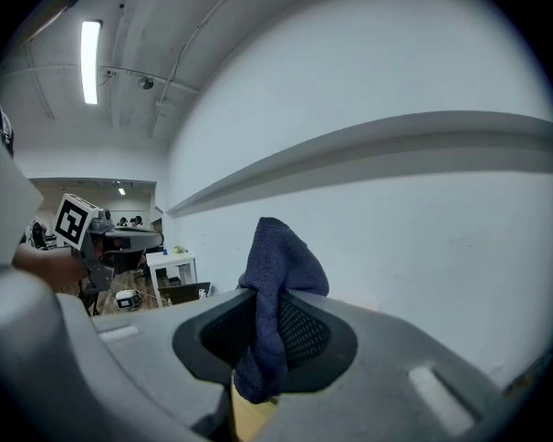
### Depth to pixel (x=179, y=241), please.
210.6 cm.

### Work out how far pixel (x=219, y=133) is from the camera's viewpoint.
90.6 cm.

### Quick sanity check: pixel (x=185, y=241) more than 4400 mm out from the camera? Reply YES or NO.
NO.

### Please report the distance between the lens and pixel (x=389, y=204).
45.9 cm.

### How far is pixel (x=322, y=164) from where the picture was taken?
62.2 cm.

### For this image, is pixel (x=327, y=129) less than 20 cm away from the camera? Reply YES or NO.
NO.

